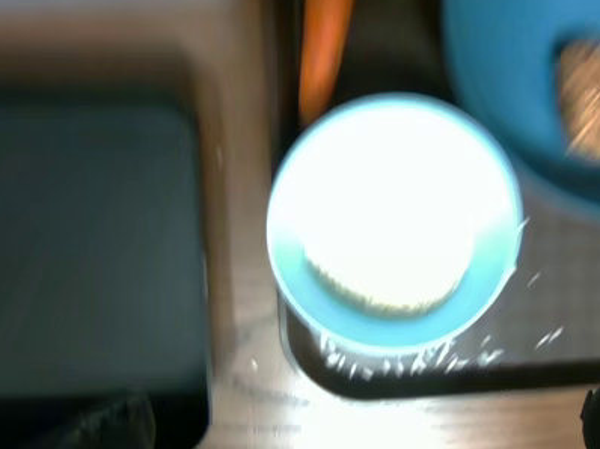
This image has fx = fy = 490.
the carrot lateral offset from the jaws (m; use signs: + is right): -0.027
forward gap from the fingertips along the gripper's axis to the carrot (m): 0.188
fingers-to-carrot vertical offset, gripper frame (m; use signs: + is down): -0.050
